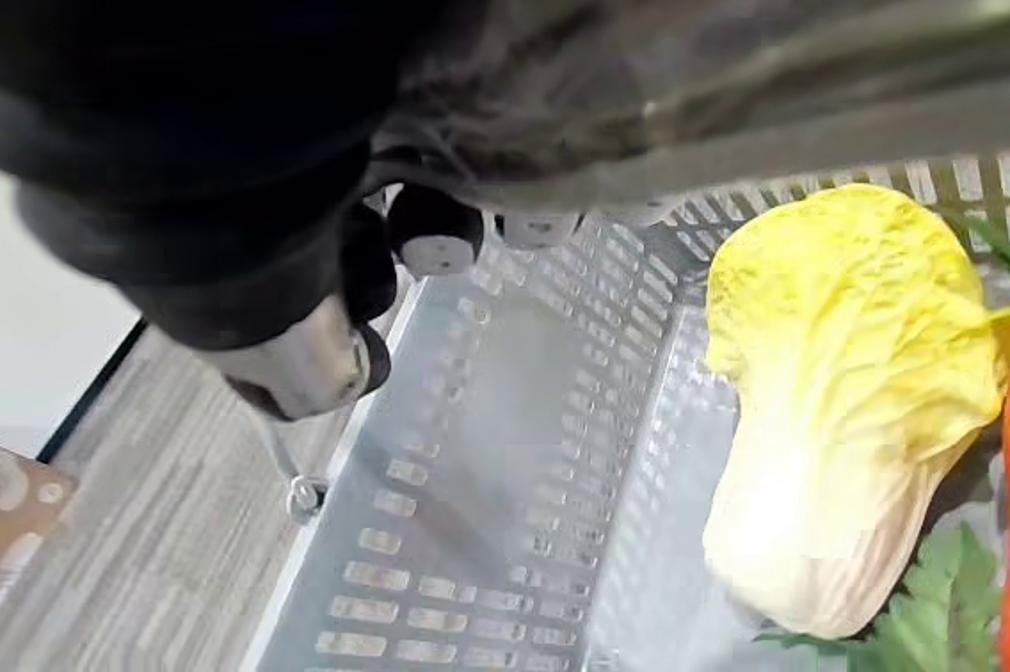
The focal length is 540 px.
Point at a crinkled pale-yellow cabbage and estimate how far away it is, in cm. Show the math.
Pixel: (817, 272)
Edges: (855, 632), (861, 186)
Size in pixels = sqrt((861 - 855)^2 + (632 - 186)^2) = 446 px
Physical size: about 16.2 cm
Distance = focal length * physical size / size in pixels = 540 * 16.2 / 446 = 19.6 cm
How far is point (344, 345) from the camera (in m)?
0.09
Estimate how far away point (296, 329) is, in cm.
7.7
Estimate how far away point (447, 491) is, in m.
0.22
